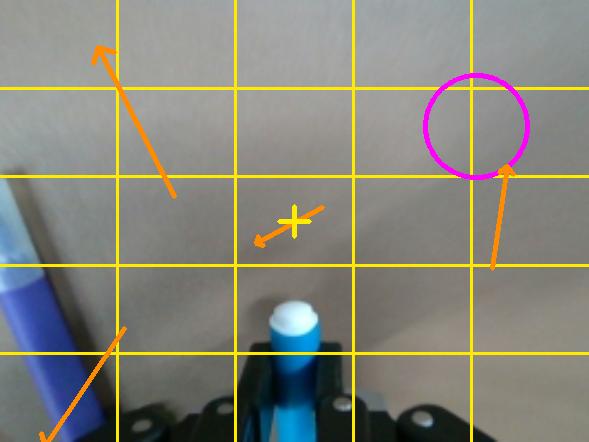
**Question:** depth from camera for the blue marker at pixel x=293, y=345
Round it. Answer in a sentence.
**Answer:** That's 15 cm.

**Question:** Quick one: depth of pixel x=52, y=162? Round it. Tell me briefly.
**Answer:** Around 16 cm.

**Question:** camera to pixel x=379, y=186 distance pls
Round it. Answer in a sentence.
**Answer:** That's 17 cm.

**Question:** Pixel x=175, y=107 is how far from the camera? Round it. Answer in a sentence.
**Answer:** The depth is 16 cm.

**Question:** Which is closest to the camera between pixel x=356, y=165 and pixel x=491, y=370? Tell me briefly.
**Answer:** Looks like pixel x=356, y=165.

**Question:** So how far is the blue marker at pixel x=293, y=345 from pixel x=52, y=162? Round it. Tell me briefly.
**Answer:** Close to 10 cm.

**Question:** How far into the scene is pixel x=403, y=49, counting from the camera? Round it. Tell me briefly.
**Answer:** 15 cm from the camera.

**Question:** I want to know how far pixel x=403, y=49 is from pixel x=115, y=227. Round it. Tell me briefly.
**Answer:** About 12 cm apart.

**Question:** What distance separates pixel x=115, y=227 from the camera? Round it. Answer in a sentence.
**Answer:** It's 17 cm away.

